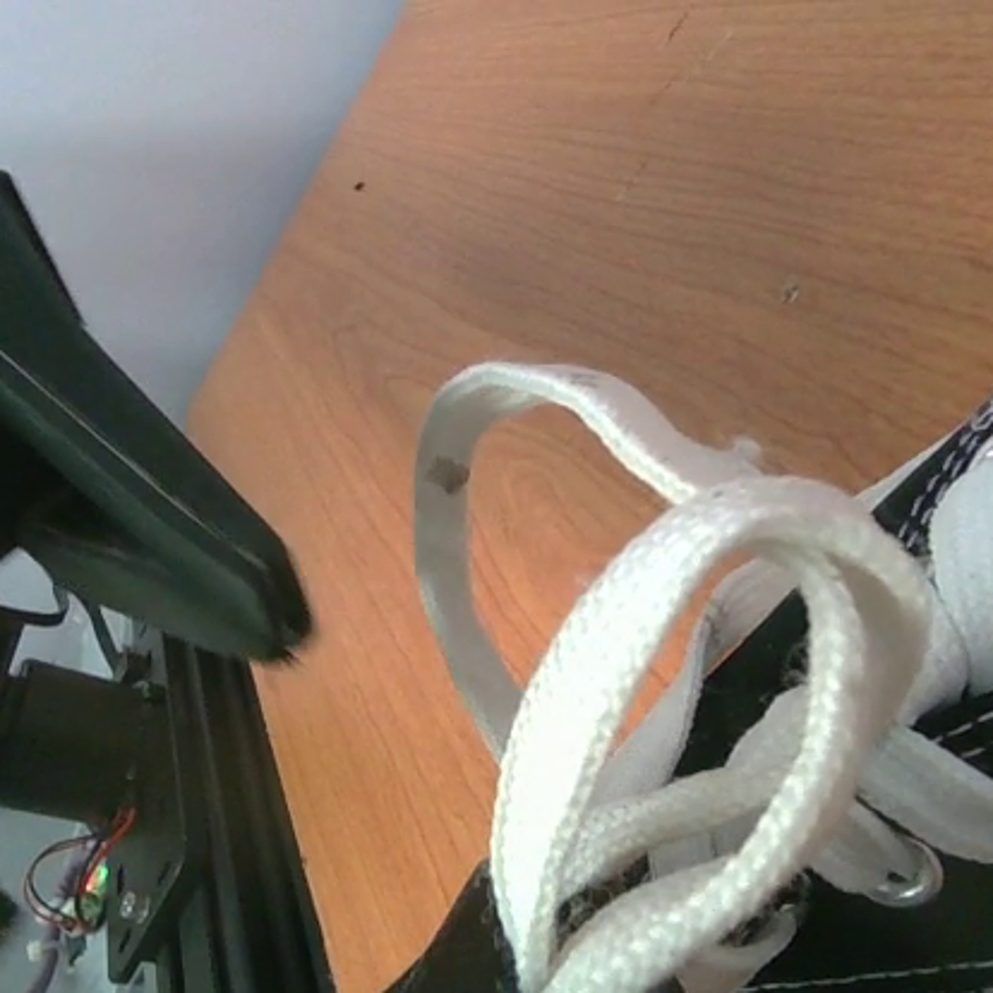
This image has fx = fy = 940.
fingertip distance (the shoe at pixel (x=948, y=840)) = 1.6 inches.
